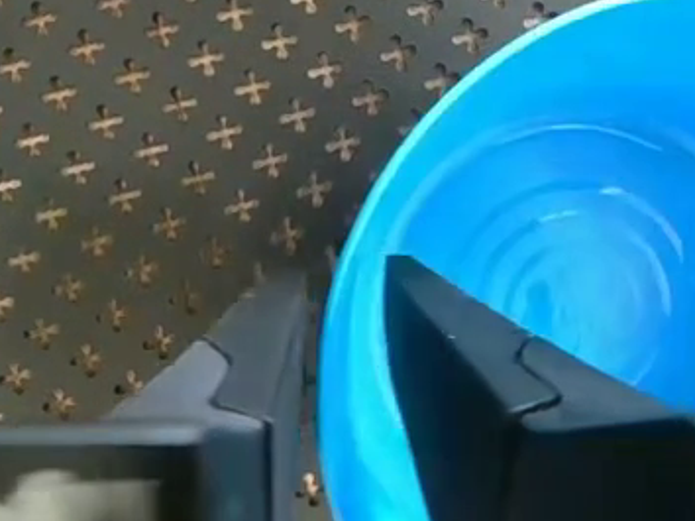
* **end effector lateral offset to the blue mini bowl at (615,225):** 5.6 cm to the right
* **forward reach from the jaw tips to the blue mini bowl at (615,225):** 2.6 cm
